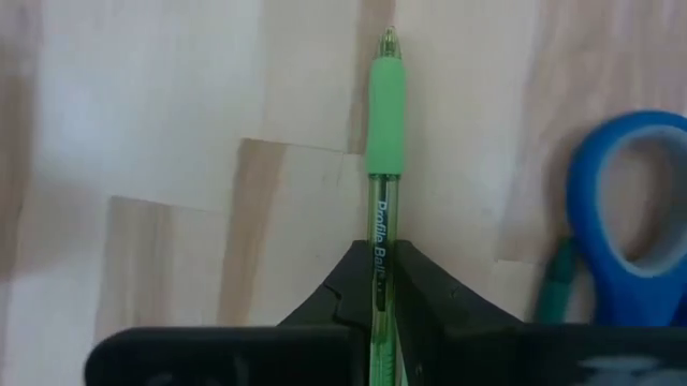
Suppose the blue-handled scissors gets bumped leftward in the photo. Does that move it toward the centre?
yes
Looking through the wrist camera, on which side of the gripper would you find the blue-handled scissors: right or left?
right
